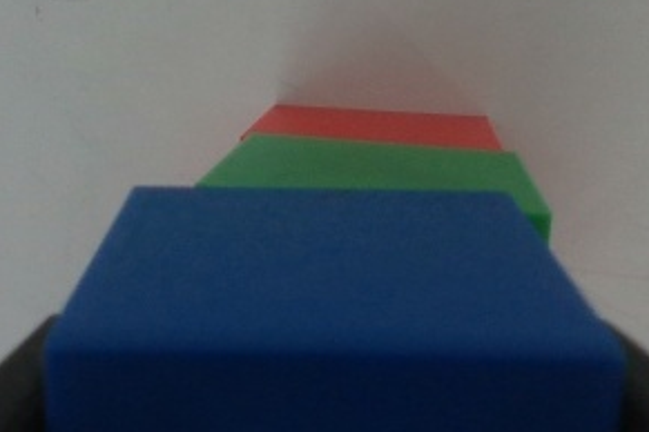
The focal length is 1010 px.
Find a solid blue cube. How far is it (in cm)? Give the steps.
Pixel: (335, 357)
Opposite edges: (45, 356), (621, 356)
Apparent size = 621 - 45 = 576 px
Real size ≈ 5.4 cm
Depth = focal length × real size / apparent size = 1010 × 5.4 / 576 = 9.5 cm
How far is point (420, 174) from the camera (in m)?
0.19
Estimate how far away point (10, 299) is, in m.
0.25
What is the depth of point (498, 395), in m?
0.10
